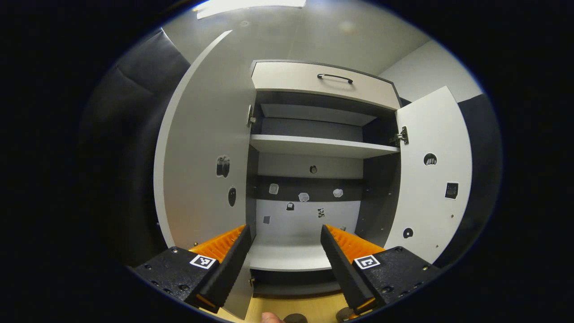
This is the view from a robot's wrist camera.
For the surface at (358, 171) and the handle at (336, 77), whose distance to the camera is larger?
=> the surface at (358, 171)
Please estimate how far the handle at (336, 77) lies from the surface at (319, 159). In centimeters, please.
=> 36.9cm
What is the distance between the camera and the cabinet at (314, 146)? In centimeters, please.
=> 40.7cm
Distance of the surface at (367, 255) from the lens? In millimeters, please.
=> 72mm
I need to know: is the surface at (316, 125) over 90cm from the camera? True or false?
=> false
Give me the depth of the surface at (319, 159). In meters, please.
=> 0.584m
